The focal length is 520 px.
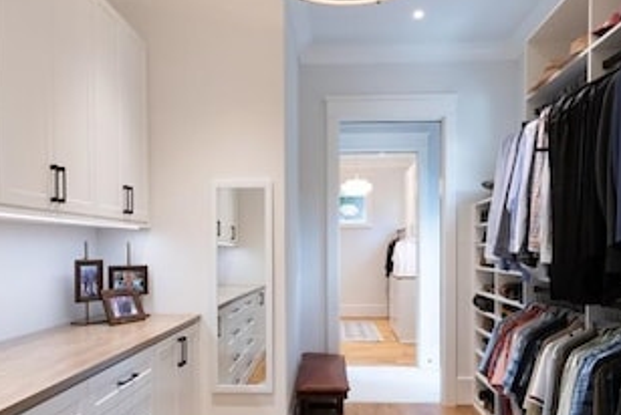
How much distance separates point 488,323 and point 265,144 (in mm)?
2265

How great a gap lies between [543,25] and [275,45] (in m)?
1.48

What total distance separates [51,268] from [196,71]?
142 cm

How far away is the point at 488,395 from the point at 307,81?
293 centimetres

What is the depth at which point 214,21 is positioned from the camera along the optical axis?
323 cm

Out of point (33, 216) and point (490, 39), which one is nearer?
point (33, 216)

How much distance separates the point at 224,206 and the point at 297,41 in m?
1.60

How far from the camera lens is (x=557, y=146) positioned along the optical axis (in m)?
2.16

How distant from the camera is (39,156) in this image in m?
2.10

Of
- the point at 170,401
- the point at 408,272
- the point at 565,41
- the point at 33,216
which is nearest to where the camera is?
the point at 33,216

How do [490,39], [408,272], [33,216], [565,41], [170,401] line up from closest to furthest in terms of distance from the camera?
[33,216] → [170,401] → [565,41] → [490,39] → [408,272]

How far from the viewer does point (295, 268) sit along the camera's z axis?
3711mm

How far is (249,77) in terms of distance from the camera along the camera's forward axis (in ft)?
10.4

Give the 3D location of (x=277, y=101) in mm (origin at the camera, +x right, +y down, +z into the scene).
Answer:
(-198, -613, 3161)

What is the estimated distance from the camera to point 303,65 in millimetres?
4545

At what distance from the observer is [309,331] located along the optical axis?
432 centimetres

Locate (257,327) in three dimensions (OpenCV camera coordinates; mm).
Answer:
(-324, 737, 3076)

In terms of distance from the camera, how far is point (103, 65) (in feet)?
8.78

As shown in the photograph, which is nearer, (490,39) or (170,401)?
(170,401)

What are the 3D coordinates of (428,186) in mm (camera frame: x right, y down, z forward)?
(1290, -206, 5711)

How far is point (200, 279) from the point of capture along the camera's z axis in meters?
3.07

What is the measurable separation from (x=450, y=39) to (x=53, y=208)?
3.39 m

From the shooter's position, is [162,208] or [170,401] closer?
[170,401]
